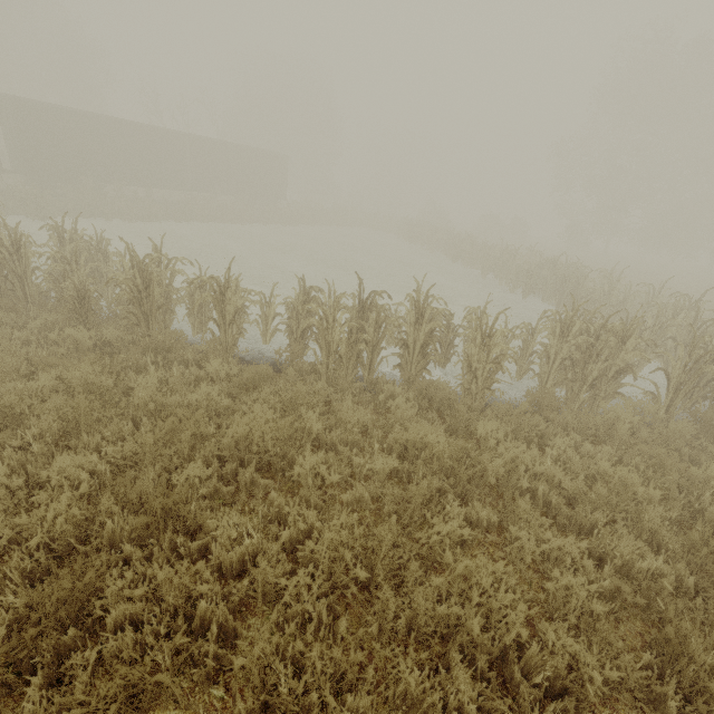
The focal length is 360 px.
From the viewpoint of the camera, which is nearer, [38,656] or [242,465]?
[38,656]

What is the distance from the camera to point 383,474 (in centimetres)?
441

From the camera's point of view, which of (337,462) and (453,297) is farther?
(453,297)

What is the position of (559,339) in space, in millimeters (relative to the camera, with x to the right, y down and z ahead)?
(3833, -327, 6758)

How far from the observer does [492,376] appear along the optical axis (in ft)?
19.6

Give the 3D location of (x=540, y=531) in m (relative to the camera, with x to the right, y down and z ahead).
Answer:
(2.00, 1.90, 3.89)

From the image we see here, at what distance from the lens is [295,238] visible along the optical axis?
1048 inches

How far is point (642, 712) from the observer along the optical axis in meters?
2.70

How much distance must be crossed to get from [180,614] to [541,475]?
4.19 meters

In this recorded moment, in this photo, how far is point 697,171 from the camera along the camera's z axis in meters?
30.8

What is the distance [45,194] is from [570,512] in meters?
25.4

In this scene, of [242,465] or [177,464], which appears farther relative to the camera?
[242,465]

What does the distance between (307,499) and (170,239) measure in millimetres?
21089

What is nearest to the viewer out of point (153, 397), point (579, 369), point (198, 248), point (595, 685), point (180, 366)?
point (595, 685)

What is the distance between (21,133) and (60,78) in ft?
79.9

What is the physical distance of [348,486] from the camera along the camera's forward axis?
4383 millimetres

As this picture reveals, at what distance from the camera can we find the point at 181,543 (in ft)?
10.6

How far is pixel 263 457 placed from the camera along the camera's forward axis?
4305 mm

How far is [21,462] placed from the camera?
3740 millimetres

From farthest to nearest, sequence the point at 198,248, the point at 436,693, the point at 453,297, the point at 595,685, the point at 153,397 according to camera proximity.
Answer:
the point at 198,248 → the point at 453,297 → the point at 153,397 → the point at 595,685 → the point at 436,693

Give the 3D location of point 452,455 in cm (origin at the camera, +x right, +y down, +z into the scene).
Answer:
(118, 122, 442)
